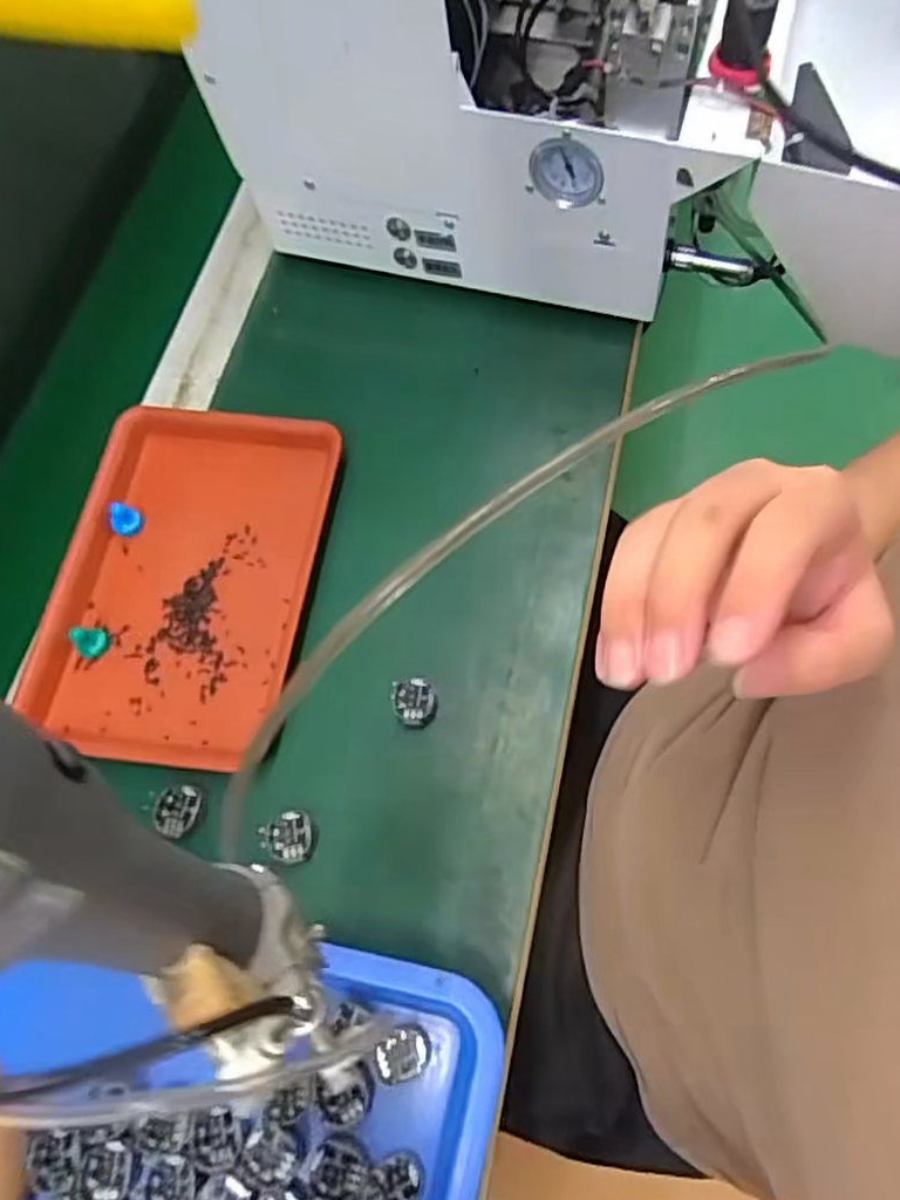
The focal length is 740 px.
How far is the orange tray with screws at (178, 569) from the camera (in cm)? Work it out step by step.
Opposite edges: (253, 414), (116, 762)
Real span ≈ 23.8 cm
Span in pixels = √((253 − 116)² + (762 − 414)²) = 374 px
Distance from the camera = focal length × real span / span in pixels = 740 × 23.8 / 374 = 47.1 cm
